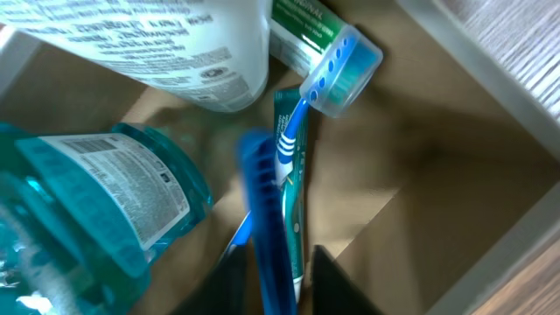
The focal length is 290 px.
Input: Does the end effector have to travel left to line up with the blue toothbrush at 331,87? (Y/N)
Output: N
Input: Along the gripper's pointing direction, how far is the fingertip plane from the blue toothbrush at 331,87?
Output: 5.6 cm
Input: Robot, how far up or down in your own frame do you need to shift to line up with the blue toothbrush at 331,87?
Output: up 4.5 cm
